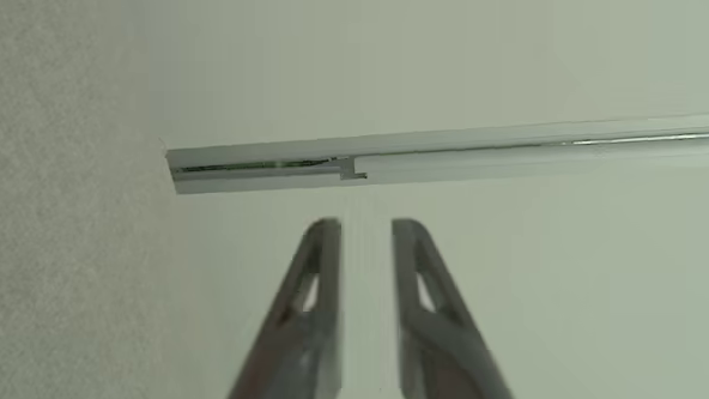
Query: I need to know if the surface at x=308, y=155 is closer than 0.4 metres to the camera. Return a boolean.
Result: false
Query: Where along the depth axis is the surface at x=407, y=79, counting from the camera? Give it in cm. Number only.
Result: 72.9
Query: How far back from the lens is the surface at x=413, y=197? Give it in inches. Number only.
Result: 31.5
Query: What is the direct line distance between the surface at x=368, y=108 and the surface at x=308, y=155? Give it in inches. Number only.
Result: 4.1
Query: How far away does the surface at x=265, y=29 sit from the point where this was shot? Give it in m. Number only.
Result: 0.700
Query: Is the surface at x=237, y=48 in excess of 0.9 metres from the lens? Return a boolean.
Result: false
